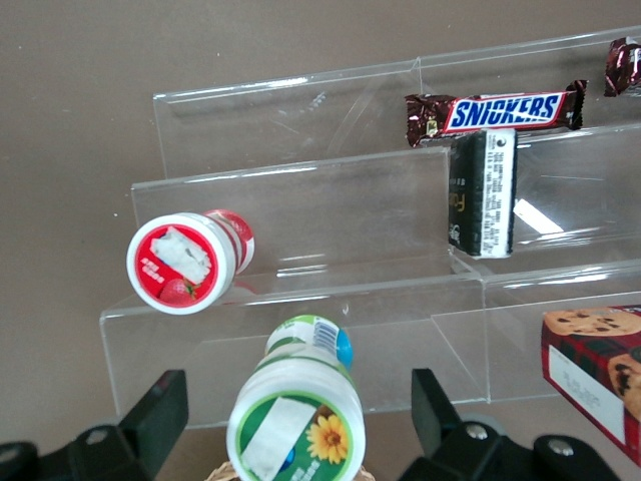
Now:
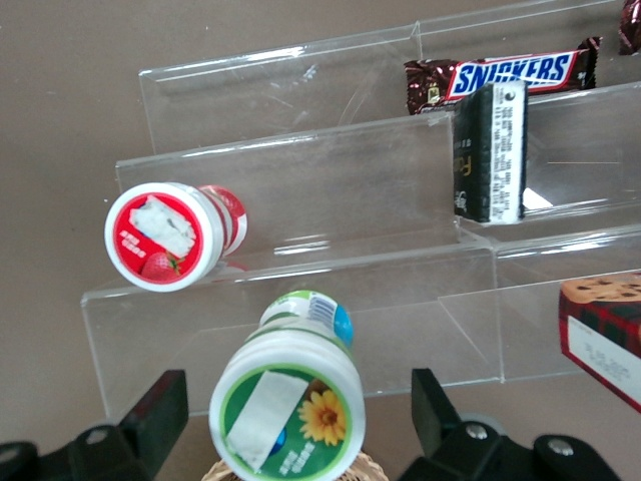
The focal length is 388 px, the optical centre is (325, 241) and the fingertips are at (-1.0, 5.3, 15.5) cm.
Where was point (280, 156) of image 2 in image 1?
[287, 184]
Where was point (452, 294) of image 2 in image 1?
[444, 321]
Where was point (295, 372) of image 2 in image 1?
[304, 399]
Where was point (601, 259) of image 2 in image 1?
[581, 290]
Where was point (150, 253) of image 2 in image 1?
[169, 279]
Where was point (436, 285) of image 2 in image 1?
[429, 312]
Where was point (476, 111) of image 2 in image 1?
[470, 155]
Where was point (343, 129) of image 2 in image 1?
[346, 160]
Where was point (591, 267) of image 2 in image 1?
[572, 296]
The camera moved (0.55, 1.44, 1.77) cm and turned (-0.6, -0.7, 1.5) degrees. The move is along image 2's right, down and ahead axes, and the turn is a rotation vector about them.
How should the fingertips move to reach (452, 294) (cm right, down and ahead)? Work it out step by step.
Match in image 1: (444, 321)
Lens distortion: small
Without the rotation = (444, 321) rotated by (0.6, 0.7, -1.5) degrees = (451, 314)
Disparity in y = 314 − 294 = 20 px
Pixels from centre = 314 − 241 = 73 px
Depth = (focal length × move down − pixels from centre × move ahead) / disparity = (388 × 1.44 − 73 × 1.77) / 20 = (558.72 − 129.21) / 20 = 429.51 / 20 = 21.5 cm
Right of the camera = (x − centre x) × depth / focal length = (452 − 325) × 21.5 / 388 = 7.0 cm
Down from the camera = (y − centre y) × depth / focal length = (294 − 241) × 21.5 / 388 = 2.9 cm
From the fingertips = (right, down, depth) − fingertips = (7.0, 2.9, 21.5) − (-1.0, 5.3, 15.5) = (8.0, -2.4, 6.0) cm
Between the fingers? no
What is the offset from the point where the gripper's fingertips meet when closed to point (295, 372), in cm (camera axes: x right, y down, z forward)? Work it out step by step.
Match in image 1: (304, 399)
Lens distortion: small
Without the rotation = (304, 399) rotated by (0.6, 0.7, -1.5) degrees = (313, 395)
Disparity in y = 395 − 372 = 23 px
Pixels from centre = 395 − 241 = 154 px
Depth = (focal length × move down − pixels from centre × move ahead) / disparity = (388 × 1.44 − 154 × 1.77) / 23 = (558.72 − 272.58) / 23 = 286.14 / 23 = 12.4 cm
Right of the camera = (x − centre x) × depth / focal length = (295 − 325) × 12.4 / 388 = -1.0 cm
Down from the camera = (y − centre y) × depth / focal length = (372 − 241) × 12.4 / 388 = 4.2 cm
From the fingertips = (right, down, depth) − fingertips = (-1.0, 4.2, 12.4) − (-1.0, 5.3, 15.5) = (0.0, -1.1, -3.1) cm
Between the fingers? maybe
